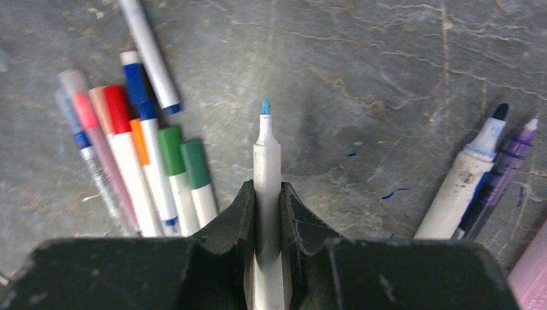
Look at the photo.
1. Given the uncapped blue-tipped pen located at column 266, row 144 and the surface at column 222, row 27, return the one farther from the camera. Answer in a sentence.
I think the surface at column 222, row 27.
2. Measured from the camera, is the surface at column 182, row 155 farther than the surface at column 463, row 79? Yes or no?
Yes.
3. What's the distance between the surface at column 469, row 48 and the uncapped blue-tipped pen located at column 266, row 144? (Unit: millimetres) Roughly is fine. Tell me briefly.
About 105 mm, straight-line.
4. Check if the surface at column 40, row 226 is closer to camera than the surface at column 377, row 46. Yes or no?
No.
